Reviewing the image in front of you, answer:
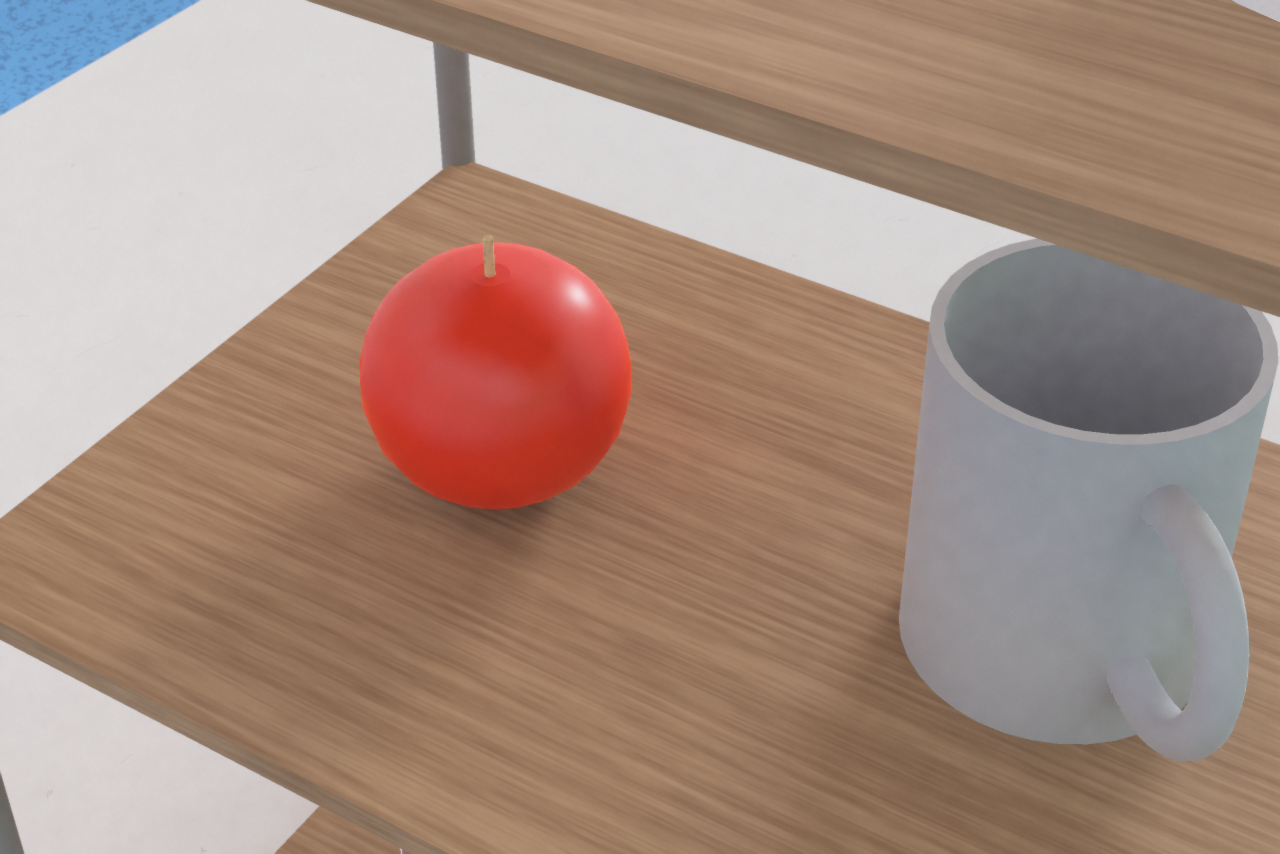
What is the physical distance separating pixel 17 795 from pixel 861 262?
0.439 m

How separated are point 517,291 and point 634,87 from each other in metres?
0.198

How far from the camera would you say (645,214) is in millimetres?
991

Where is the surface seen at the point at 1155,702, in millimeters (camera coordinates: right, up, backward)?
(106, -57, -439)

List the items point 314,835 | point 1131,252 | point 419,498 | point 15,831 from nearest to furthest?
point 1131,252, point 419,498, point 15,831, point 314,835

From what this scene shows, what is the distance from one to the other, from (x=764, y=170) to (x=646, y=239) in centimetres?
41.6

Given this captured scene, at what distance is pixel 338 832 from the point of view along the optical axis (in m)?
0.702

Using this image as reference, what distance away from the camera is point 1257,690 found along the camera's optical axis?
0.476 metres

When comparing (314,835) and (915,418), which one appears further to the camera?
(314,835)

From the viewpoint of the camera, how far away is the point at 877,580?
1.654 ft

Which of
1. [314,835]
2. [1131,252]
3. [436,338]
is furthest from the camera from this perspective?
[314,835]

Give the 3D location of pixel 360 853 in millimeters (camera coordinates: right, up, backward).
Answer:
(-91, -139, -695)

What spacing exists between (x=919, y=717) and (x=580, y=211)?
214 mm

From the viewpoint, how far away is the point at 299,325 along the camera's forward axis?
22.90 inches

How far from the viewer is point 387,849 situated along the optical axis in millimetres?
696

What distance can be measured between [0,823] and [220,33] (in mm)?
648

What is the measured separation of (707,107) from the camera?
0.292 metres

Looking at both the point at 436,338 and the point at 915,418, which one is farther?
the point at 915,418

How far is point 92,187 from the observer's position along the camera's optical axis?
101.0 cm

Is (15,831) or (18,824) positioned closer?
(15,831)

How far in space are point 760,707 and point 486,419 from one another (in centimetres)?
8.9

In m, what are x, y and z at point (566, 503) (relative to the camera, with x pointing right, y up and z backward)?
(-0.018, -0.019, -0.525)

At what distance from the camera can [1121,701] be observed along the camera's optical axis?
446 mm
